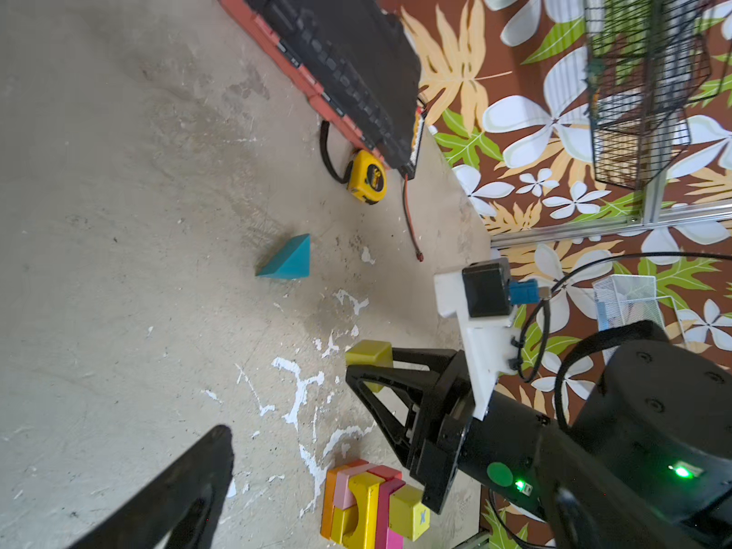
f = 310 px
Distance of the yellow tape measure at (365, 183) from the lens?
Around 0.395 m.

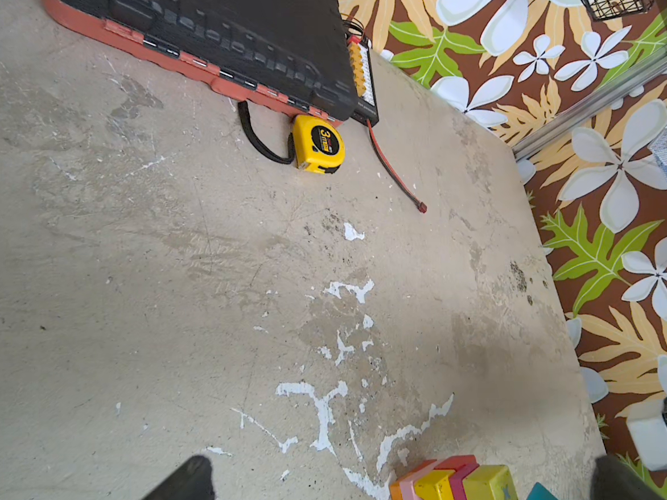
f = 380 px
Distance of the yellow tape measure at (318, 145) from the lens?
Around 0.423 m.

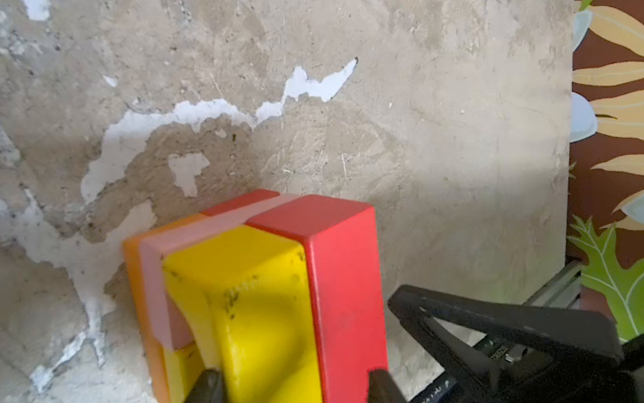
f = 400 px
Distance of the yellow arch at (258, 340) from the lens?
Around 0.099 m.

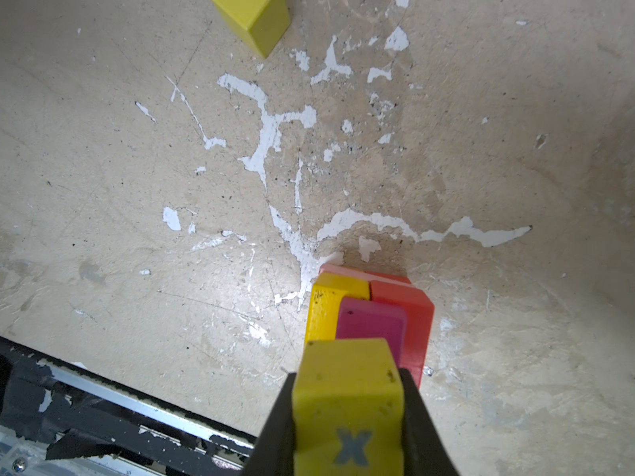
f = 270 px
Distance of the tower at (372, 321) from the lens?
Around 0.113 m.

